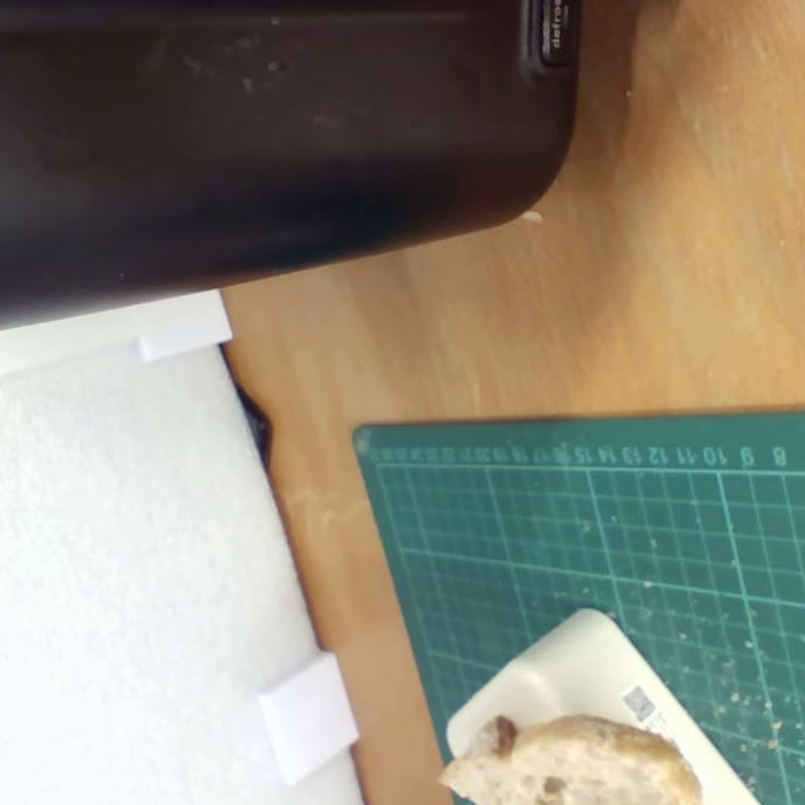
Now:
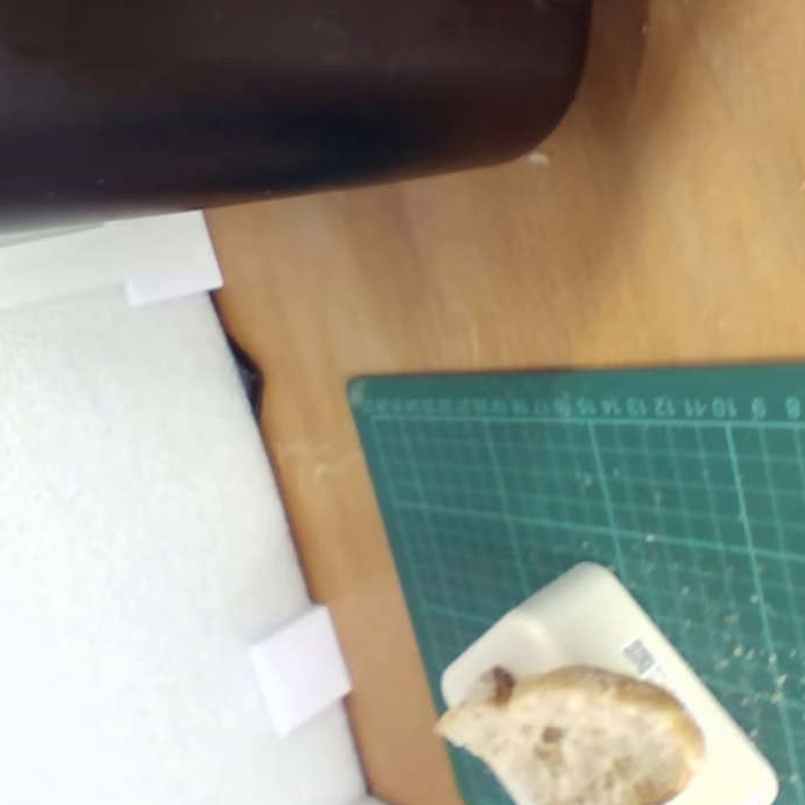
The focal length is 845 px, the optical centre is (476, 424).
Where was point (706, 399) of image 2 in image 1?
[697, 447]
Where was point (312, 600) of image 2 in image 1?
[320, 647]
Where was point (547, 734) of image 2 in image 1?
[548, 785]
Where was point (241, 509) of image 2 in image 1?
[250, 558]
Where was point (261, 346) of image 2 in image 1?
[270, 395]
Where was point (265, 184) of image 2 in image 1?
[267, 256]
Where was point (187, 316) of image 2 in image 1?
[198, 369]
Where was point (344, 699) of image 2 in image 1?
[352, 747]
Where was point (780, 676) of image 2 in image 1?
[776, 722]
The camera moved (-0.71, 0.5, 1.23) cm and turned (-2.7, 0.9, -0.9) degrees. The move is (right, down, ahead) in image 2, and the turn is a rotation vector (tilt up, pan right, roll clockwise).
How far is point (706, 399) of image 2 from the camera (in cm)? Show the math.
Match in image 1: (697, 447)
Lens distortion: small
Without the rotation = (697, 447) rotated by (2.7, -0.9, 0.9) degrees = (683, 411)
Shift in x = 683 − 706 = -23 px
Pixels from centre = 683 − 476 = 207 px
Depth = (focal length × move right − pixels from centre × move ahead) ÷ shift = (845 × (-0.71) − 207 × 1.23) ÷ (-23) = (-599.95 − 254.61) ÷ (-23) = -854.56 ÷ (-23) = 37.2 cm
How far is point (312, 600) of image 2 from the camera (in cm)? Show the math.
Match in image 1: (320, 647)
Lens distortion: small
Without the rotation = (320, 647) rotated by (2.7, -0.9, 0.9) degrees = (305, 603)
Shift in x = 305 − 312 = -7 px, too small to triangulate
Depth by eye ≈ 69.6 cm
